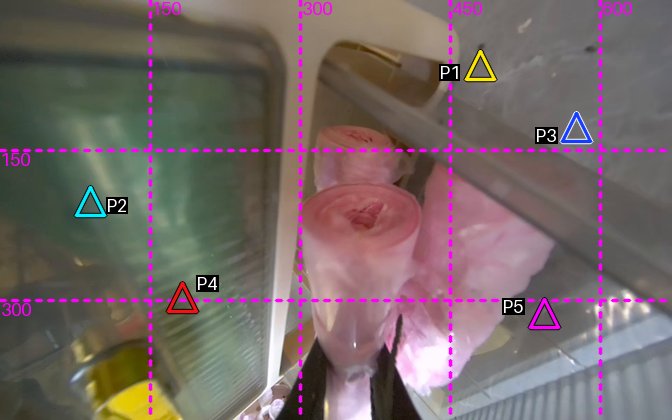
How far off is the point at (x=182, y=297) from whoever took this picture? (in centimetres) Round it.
7 cm, roughly.
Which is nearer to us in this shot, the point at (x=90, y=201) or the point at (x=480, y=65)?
Closer: the point at (x=90, y=201)
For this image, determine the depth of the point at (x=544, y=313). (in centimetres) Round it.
About 11 cm.
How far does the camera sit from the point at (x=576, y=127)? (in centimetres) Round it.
About 9 cm from the camera.
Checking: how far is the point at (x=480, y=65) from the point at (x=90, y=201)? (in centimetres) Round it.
About 13 cm.
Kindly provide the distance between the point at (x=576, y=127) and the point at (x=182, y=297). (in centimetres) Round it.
~14 cm
